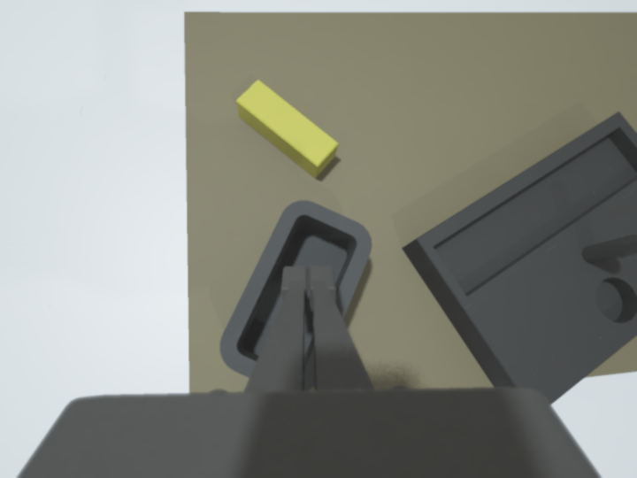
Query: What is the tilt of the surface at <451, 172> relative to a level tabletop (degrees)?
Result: 0°
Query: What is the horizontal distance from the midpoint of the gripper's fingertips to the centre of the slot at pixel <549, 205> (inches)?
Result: 5.5 inches
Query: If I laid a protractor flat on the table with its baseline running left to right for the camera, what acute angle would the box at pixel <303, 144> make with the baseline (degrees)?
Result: 39°
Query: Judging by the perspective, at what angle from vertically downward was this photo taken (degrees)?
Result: 14°
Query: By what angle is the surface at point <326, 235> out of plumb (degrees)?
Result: 1°
